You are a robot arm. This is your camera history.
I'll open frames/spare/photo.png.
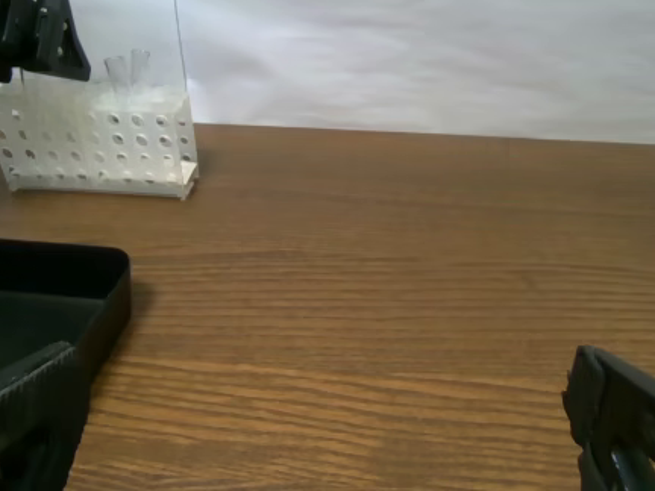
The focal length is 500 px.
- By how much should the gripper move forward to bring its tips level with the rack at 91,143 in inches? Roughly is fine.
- Around 14 in
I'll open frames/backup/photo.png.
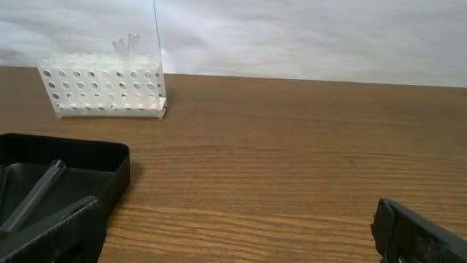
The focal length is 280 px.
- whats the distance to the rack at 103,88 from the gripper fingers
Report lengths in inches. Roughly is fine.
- Around 17 in
